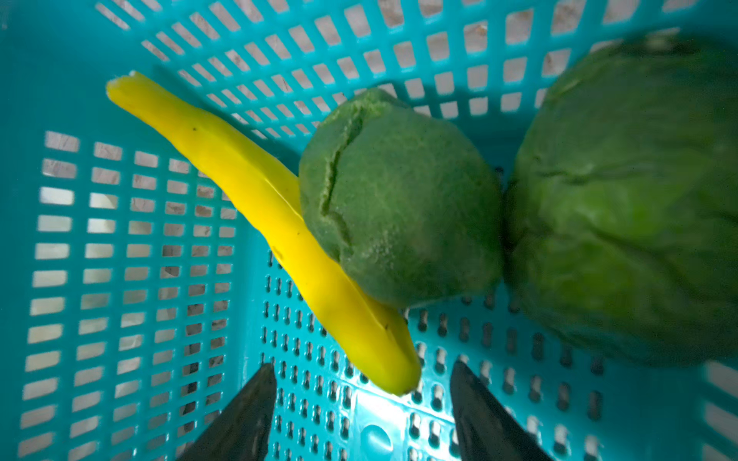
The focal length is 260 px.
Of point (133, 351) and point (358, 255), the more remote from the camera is point (133, 351).
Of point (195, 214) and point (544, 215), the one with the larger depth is point (195, 214).
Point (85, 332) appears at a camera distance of 4.6 inches.
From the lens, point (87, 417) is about 4.6 inches away.
